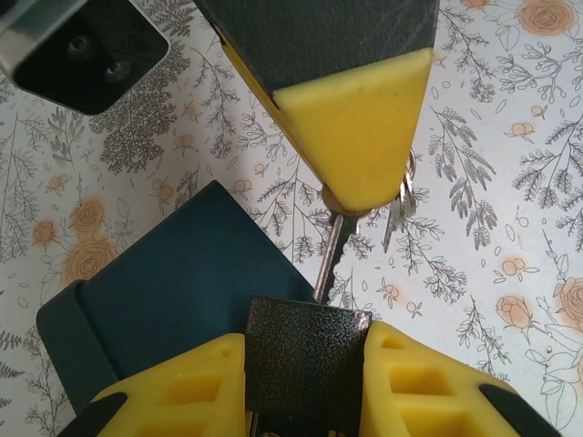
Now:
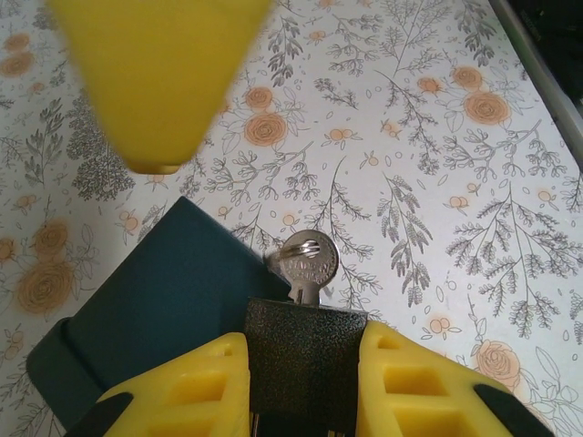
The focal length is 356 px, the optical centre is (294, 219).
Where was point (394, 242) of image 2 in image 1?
[452, 181]
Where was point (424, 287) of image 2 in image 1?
[492, 226]
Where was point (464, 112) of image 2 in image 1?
[519, 25]
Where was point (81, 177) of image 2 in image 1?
[108, 150]
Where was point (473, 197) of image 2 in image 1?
[539, 121]
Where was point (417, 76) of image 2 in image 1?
out of view
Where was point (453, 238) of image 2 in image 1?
[519, 170]
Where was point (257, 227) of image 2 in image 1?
[298, 181]
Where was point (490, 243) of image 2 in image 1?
[564, 171]
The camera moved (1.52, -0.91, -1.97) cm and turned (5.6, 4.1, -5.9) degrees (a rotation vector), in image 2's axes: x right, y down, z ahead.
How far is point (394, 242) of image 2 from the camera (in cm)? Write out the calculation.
Match in image 1: (452, 181)
Lens distortion: small
Without the rotation = (452, 181) rotated by (-5.6, -4.1, 5.9) degrees = (423, 231)
Parallax in x = 423 - 394 = 29 px
Pixels from centre = 423 - 294 = 129 px
Depth = (focal length * move right - pixels from centre * move ahead) / parallax = (356 * 1.52 - 129 * (-1.97)) / 29 = (541.12 - (-254.13)) / 29 = 795.25 / 29 = 27.4 cm
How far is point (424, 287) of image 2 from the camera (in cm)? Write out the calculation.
Match in image 1: (492, 226)
Lens distortion: small
Without the rotation = (492, 226) rotated by (-5.6, -4.1, 5.9) degrees = (458, 279)
Parallax in x = 458 - 424 = 34 px
Pixels from centre = 458 - 294 = 164 px
Depth = (focal length * move right - pixels from centre * move ahead) / parallax = (356 * 1.52 - 164 * (-1.97)) / 34 = (541.12 - (-323.08)) / 34 = 864.2 / 34 = 25.4 cm
